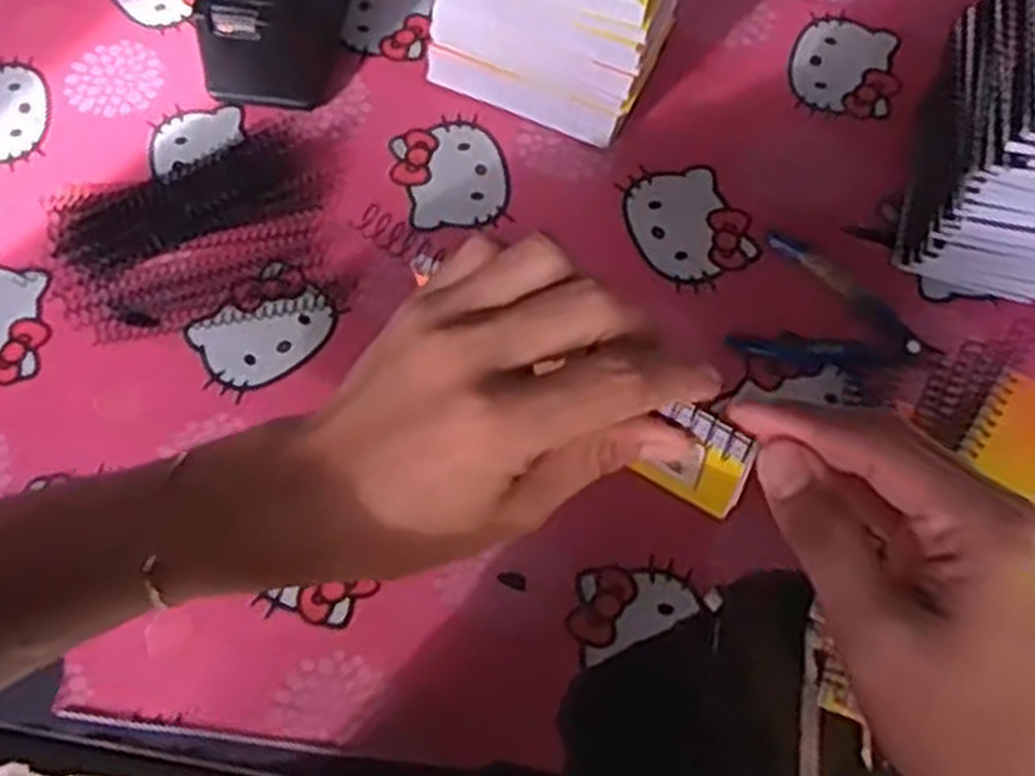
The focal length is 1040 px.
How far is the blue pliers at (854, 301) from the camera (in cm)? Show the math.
Edge pixels: (775, 232), (912, 357)
Actual size parallel to the image plane ~ 11.1 cm
Apparent size = sqrt((912 - 775)**2 + (357 - 232)**2) = 185 px
Distance = focal length * actual size / apparent size = 1040 * 11.1 / 185 = 62.4 cm
